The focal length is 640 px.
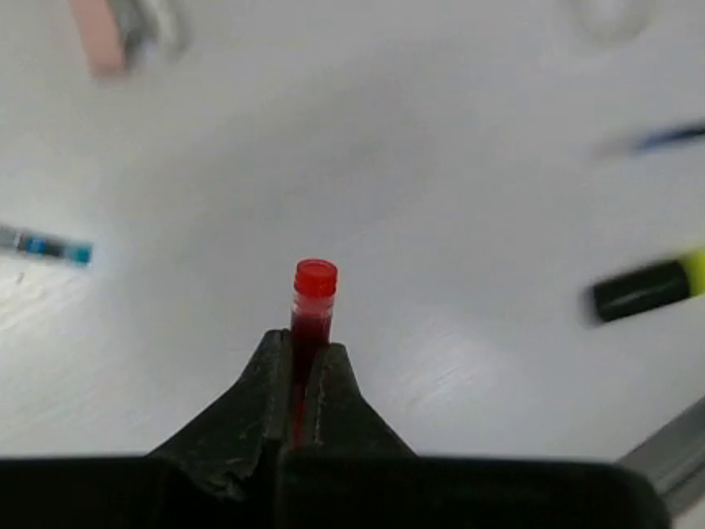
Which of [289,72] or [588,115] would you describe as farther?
[588,115]

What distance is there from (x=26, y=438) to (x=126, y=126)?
15.2cm

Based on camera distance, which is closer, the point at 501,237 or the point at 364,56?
the point at 364,56

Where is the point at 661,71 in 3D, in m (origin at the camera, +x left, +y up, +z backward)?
(-0.191, 0.120, -0.403)

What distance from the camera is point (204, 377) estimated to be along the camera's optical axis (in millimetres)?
316

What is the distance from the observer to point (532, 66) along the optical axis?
371 mm

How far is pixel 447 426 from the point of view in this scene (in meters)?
0.363

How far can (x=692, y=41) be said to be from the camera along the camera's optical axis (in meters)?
0.409

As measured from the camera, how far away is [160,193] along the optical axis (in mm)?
305

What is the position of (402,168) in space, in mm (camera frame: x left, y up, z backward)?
(-27, 51, -347)

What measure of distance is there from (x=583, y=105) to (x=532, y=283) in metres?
0.110

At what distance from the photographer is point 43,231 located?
0.947 feet

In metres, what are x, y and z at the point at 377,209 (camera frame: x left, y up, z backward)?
(-0.013, 0.029, -0.343)

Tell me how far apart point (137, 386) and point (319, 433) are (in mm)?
242

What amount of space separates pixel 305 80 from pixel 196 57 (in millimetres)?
55

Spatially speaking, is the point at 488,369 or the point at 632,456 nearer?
the point at 488,369

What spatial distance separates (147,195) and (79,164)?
3.3cm

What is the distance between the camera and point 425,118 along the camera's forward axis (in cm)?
35.0

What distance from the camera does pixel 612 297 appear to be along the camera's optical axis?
383 mm

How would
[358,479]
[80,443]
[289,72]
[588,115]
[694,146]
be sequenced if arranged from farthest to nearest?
1. [694,146]
2. [588,115]
3. [289,72]
4. [80,443]
5. [358,479]

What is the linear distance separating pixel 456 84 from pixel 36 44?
21.1 cm

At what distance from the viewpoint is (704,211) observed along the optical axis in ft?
1.374

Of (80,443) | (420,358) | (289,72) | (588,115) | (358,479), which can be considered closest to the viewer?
(358,479)
